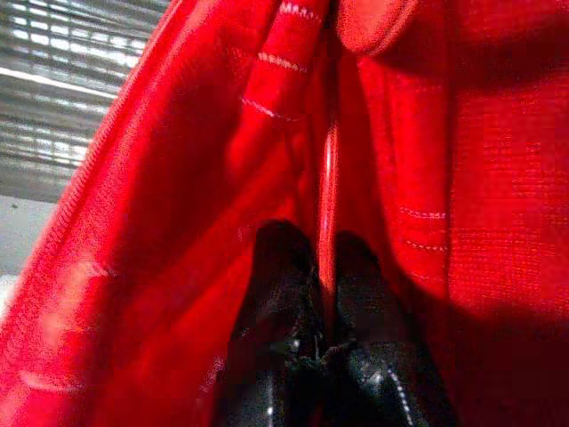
[request] At what distance from the camera does the spot at (103, 240) appear? Answer in a sentence.
[reply] The depth is 71 mm.
[request] Does the spot at (329, 110) sit beyond the 40 mm mark from the camera?
[reply] yes
[request] Tell me how far into the scene the spot at (214, 74) sits, measured from the camera. Tell me briefly.
[reply] Around 74 mm.
[request] I need to know if the spot at (460, 221) is closer than 130 mm to the camera.
[reply] yes
